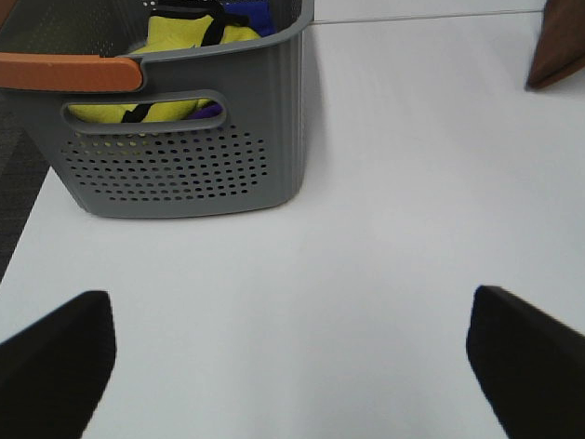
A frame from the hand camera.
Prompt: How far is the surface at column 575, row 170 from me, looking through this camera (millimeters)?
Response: roughly 454 millimeters

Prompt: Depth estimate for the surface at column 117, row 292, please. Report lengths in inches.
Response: roughly 15.6 inches

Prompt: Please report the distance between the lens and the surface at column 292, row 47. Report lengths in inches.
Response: roughly 11.9 inches

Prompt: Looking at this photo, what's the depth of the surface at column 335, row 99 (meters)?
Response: roughly 0.533 meters

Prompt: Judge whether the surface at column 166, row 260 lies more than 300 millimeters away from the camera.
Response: yes

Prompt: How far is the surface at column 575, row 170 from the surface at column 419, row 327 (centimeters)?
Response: roughly 23.9 centimeters

